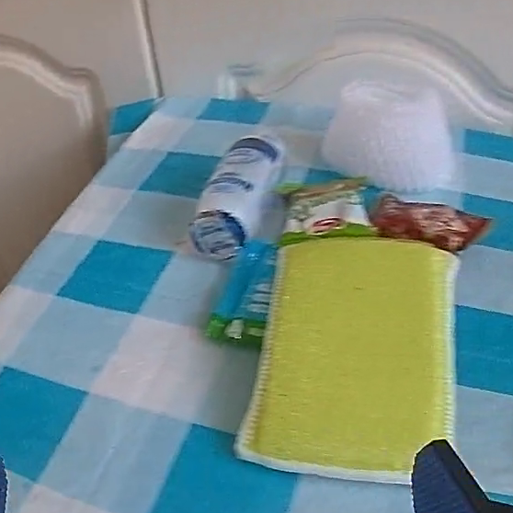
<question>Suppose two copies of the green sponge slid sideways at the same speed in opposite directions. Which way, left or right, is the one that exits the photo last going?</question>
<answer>left</answer>
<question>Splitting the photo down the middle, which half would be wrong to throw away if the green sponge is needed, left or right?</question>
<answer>right</answer>
